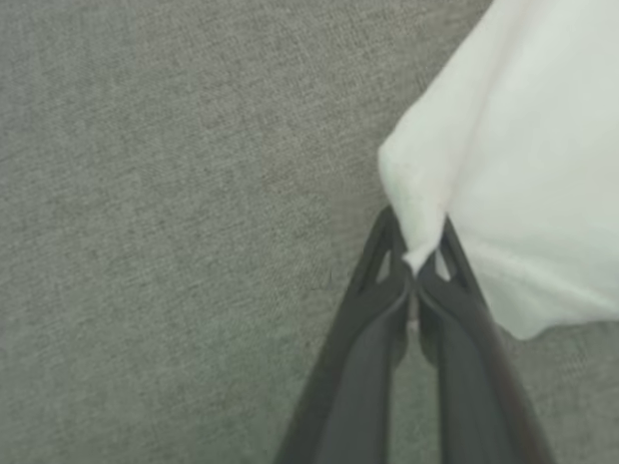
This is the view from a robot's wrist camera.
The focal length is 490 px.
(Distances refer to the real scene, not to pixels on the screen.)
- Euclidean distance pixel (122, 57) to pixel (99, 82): 0.01 m.
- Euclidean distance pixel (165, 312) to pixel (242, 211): 0.03 m.
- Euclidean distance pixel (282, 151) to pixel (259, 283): 0.04 m.
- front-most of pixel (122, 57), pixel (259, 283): Pixel (259, 283).
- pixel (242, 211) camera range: 0.14 m.
